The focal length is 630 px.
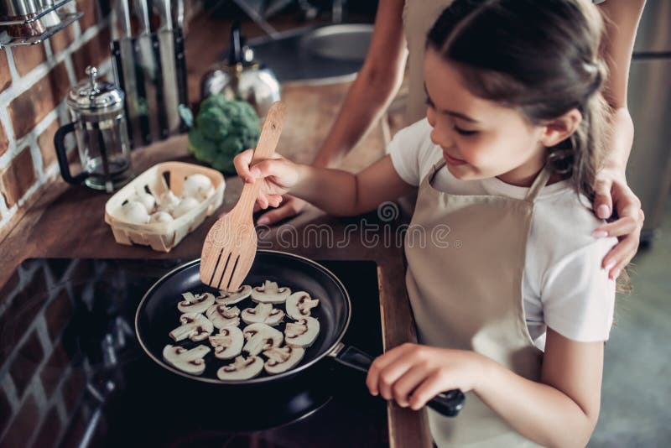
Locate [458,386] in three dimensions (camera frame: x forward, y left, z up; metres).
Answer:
(0.73, -0.14, -0.19)

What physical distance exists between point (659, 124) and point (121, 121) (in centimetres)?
203

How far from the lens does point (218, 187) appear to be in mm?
1176

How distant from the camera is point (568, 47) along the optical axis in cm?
73

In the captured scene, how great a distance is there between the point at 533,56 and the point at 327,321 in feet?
1.52

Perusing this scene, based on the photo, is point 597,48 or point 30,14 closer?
point 597,48

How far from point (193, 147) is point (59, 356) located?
616 mm

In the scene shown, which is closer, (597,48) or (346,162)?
(597,48)

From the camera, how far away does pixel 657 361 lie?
2180 millimetres

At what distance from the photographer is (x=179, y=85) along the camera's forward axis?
4.85 feet

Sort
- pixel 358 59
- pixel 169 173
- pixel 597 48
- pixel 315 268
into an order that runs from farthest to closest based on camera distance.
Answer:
pixel 358 59 → pixel 169 173 → pixel 315 268 → pixel 597 48

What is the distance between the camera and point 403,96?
1.91m

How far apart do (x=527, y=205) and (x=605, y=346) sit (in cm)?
161

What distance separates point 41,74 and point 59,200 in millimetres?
244

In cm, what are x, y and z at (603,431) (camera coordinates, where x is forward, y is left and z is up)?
(193, -82, -64)

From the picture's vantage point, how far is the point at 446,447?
1.01m

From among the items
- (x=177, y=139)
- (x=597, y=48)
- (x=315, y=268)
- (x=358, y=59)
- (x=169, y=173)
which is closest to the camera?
(x=597, y=48)

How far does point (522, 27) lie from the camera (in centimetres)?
72

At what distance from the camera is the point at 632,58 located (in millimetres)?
2264

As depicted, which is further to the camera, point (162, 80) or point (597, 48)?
point (162, 80)

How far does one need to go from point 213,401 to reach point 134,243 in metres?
0.43

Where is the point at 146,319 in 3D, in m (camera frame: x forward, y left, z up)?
(0.90, 0.27, -0.14)

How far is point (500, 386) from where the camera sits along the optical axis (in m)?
0.76
